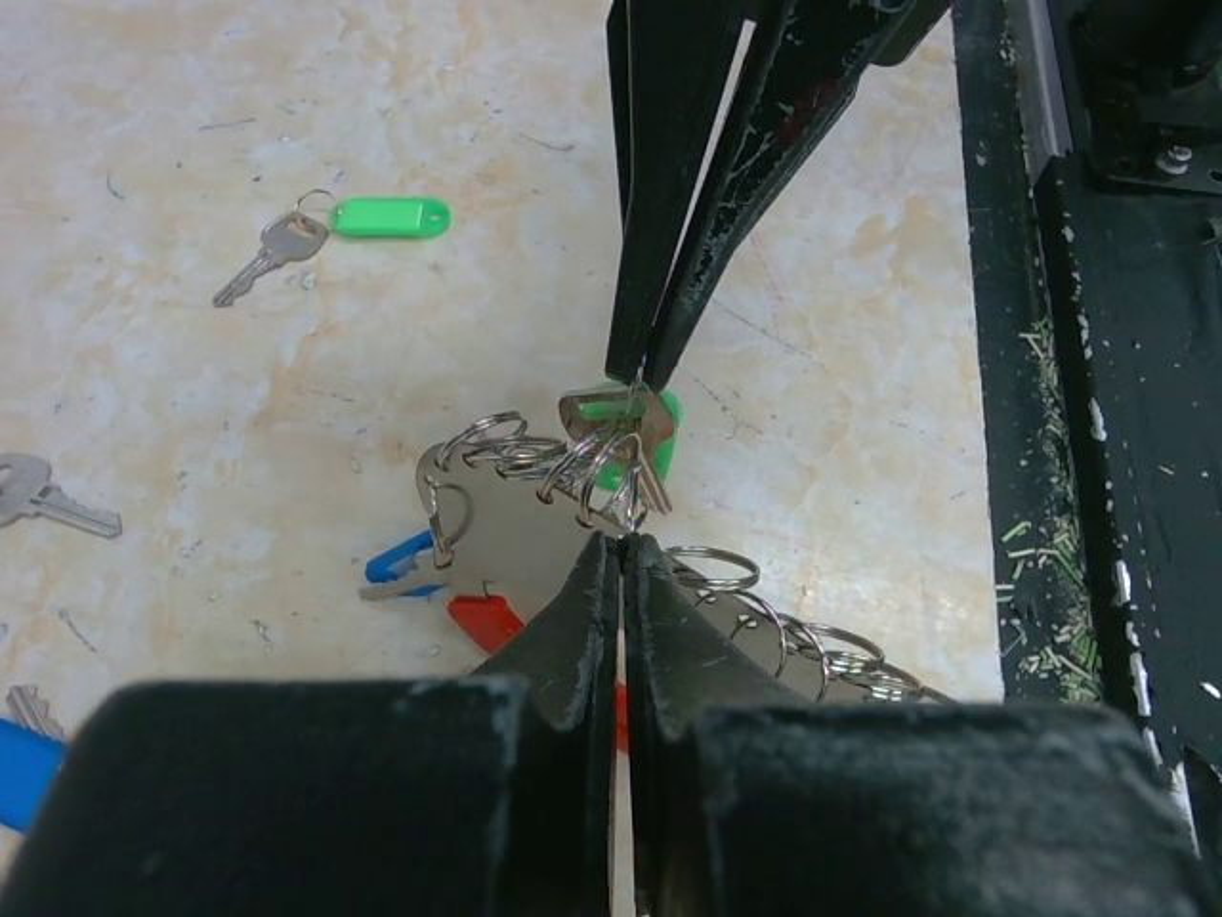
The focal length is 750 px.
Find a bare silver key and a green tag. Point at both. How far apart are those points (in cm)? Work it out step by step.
Bare silver key: pixel (27, 491), depth ≈ 24.5 cm
Green tag: pixel (392, 218), depth ≈ 30.2 cm
Gap in the image plane ≈ 15.0 cm
Depth gap = 30.2 - 24.5 = 5.7 cm
Straight-line distance = √(gap in the image plane² + depth gap²) = √(15.0² + 5.7²) = 16.0 cm
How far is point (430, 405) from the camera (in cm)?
26.8
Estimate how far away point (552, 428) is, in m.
0.264
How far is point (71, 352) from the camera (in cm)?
27.2
